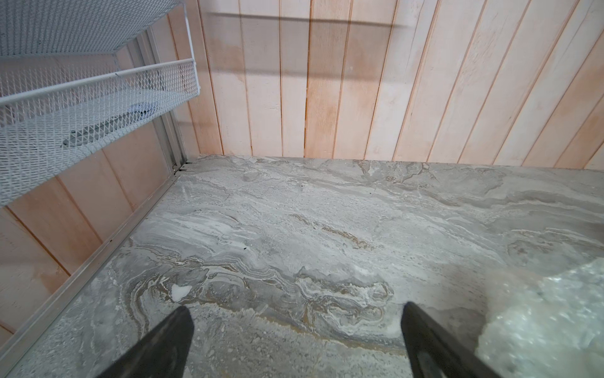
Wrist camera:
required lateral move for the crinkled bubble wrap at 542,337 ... right
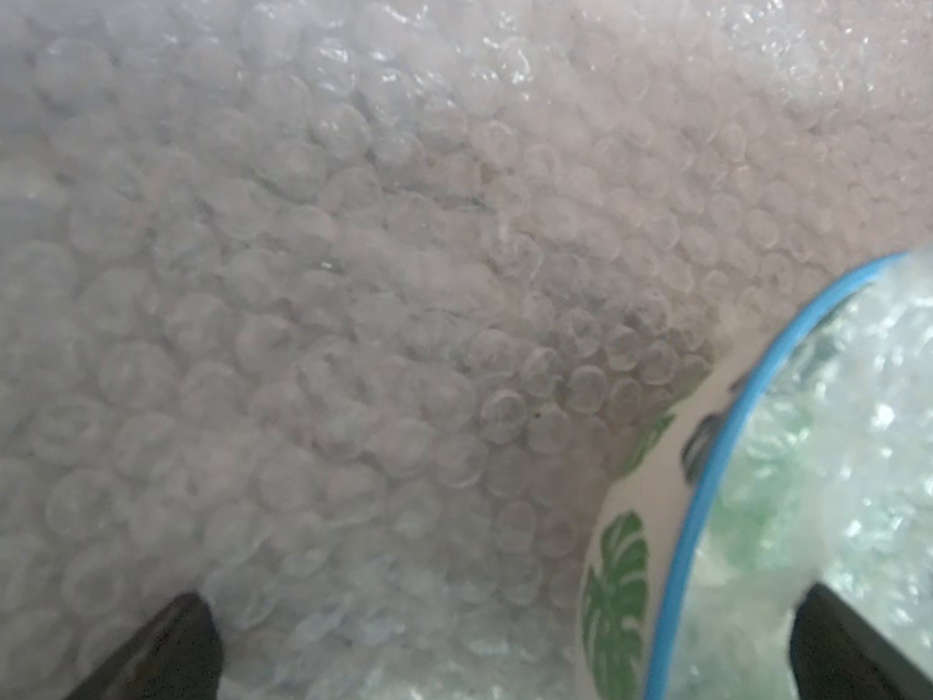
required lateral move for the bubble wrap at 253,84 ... left
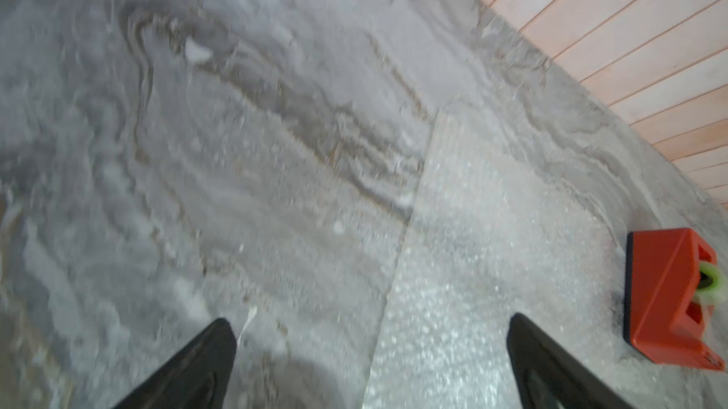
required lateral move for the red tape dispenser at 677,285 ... right
